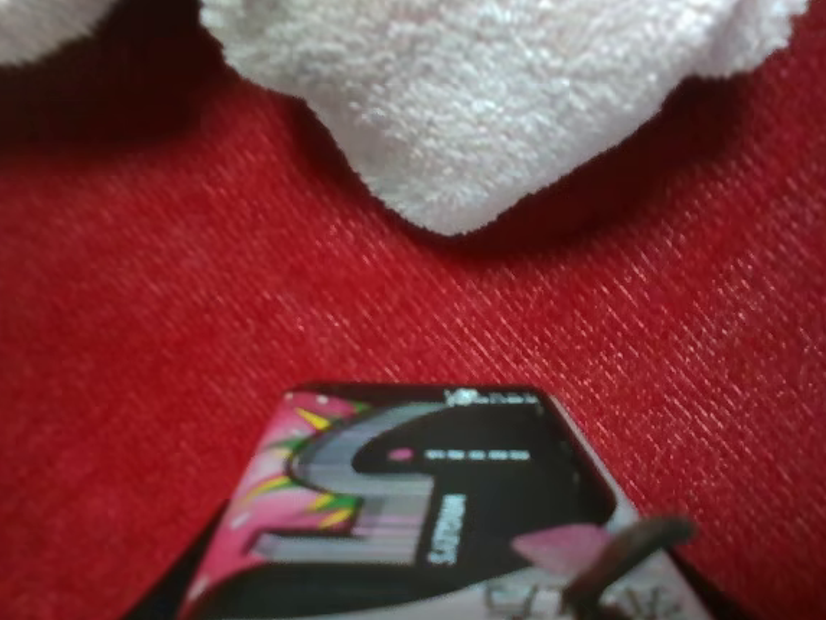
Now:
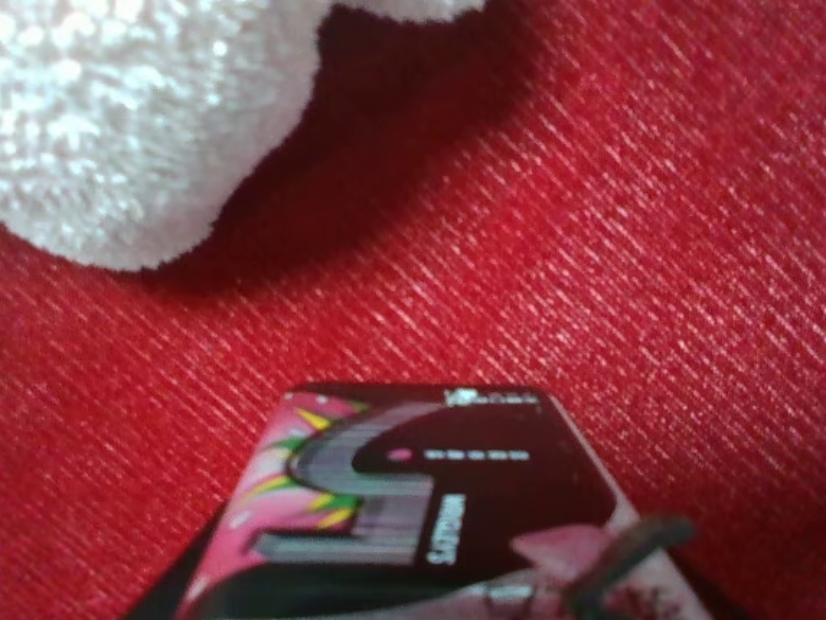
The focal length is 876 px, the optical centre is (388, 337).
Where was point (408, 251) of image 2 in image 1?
[635, 240]
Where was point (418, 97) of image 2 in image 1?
[657, 132]
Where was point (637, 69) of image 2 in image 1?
[815, 126]
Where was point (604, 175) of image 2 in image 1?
[783, 198]
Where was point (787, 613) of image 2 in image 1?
out of view
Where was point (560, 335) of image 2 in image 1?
[739, 311]
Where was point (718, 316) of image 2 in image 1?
out of view
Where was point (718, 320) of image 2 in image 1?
out of view
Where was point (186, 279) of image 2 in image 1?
[472, 247]
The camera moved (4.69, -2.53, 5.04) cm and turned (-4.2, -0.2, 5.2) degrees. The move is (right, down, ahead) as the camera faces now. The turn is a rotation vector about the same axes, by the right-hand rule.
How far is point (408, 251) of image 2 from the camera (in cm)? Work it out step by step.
Match in image 1: (635, 240)
Lens distortion: small
Corrected for the turn = (635, 240) rotated by (4.2, 0.2, -5.2) degrees = (628, 152)
Parallax in x = 628 − 408 = 220 px
Pixels from centre = 628 − 388 = 240 px
Depth = (focal length × move right − pixels from centre × move ahead) ÷ parallax = (876 × 4.69 − 240 × 5.04) ÷ 220 = (4108.44 − 1209.6) ÷ 220 = 2898.84 ÷ 220 = 13.2 cm
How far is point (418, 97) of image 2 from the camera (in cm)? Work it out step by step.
Match in image 1: (657, 132)
Lens distortion: small
Corrected for the turn = (657, 132) rotated by (4.2, 0.2, -5.2) degrees = (643, 38)
Parallax in x = 643 − 418 = 225 px
Pixels from centre = 643 − 388 = 255 px
Depth = (focal length × move right − pixels from centre × move ahead) ÷ parallax = (876 × 4.69 − 255 × 5.04) ÷ 225 = (4108.44 − 1285.2) ÷ 225 = 2823.24 ÷ 225 = 12.5 cm
